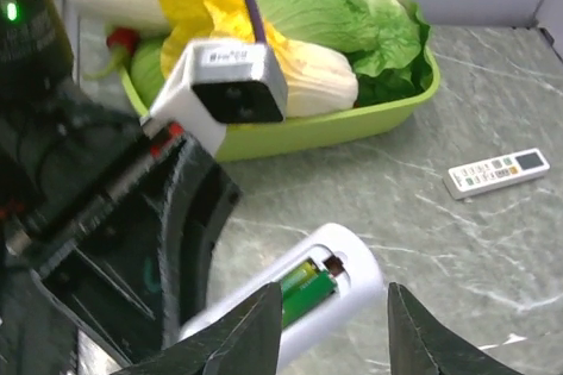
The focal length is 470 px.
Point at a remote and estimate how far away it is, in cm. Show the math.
Position in the image: (485, 175)
Edge pixels: (492, 158), (500, 187)
Apparent size = √((500 - 492)² + (187 - 158)²) = 30 px
Actual size ≈ 3.9 cm
Depth = focal length × actual size / apparent size = 470 × 3.9 / 30 = 61.1 cm
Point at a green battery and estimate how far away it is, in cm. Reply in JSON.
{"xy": [312, 293], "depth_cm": 21.4}
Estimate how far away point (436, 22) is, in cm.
80.0
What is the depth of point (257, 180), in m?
0.525
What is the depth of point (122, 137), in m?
0.223
